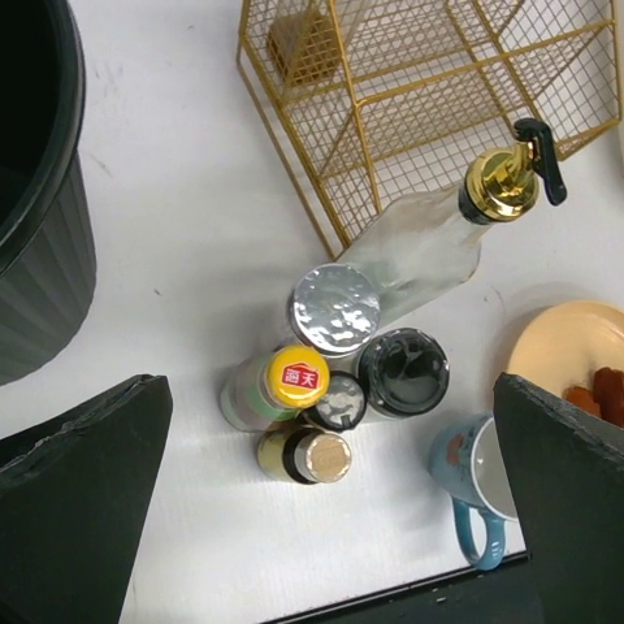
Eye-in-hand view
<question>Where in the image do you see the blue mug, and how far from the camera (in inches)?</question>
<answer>x=466, y=475, 16.0 inches</answer>
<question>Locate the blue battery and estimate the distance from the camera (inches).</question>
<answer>I can't see the blue battery here.</answer>
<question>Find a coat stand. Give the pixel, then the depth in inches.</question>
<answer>There isn't a coat stand in this view.</answer>
